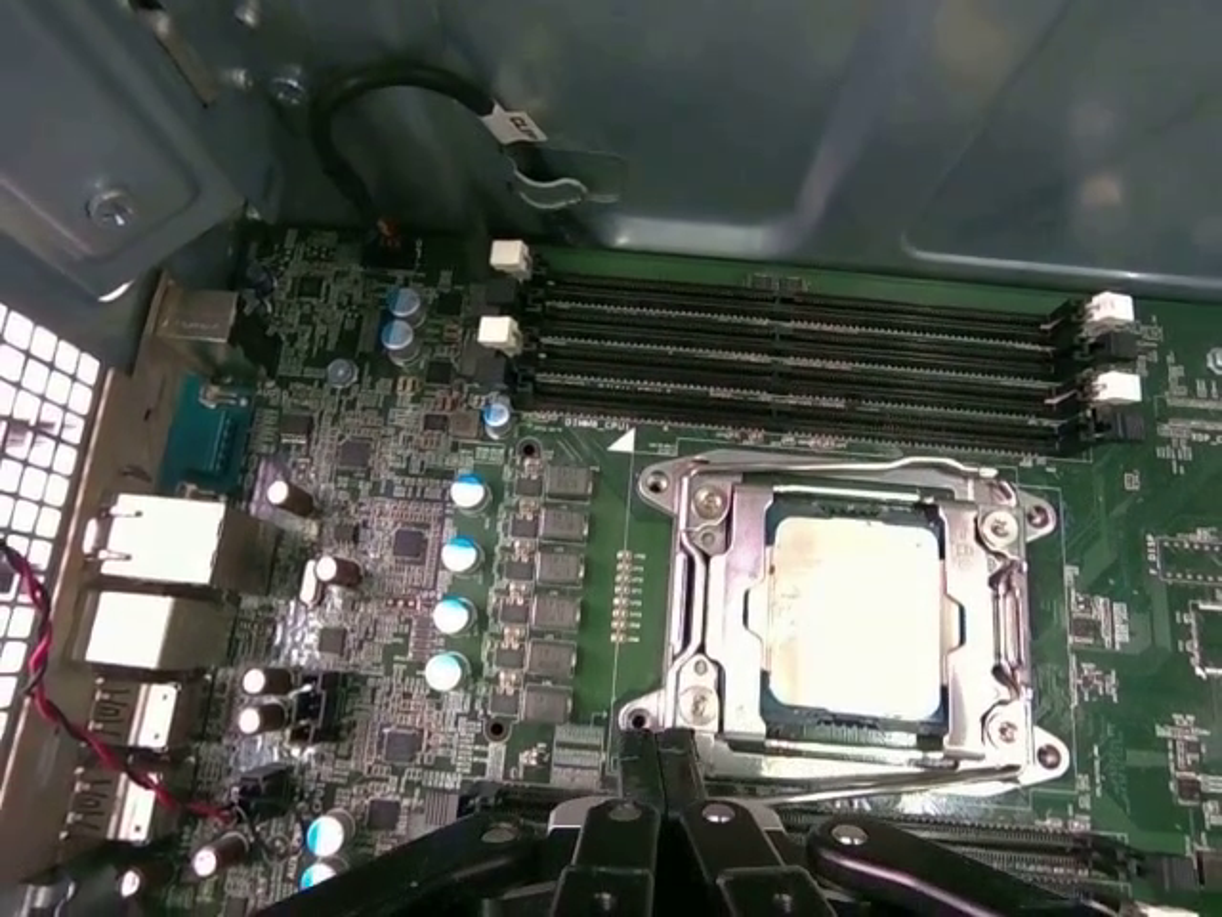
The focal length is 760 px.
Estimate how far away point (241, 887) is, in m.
0.165
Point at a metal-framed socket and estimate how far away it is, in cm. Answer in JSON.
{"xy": [695, 574], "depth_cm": 17.8}
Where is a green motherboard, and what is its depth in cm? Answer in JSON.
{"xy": [382, 480], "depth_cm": 18.7}
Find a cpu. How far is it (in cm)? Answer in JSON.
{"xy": [850, 623], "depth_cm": 17.2}
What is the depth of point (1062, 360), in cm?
19.1
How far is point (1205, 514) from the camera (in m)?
0.188
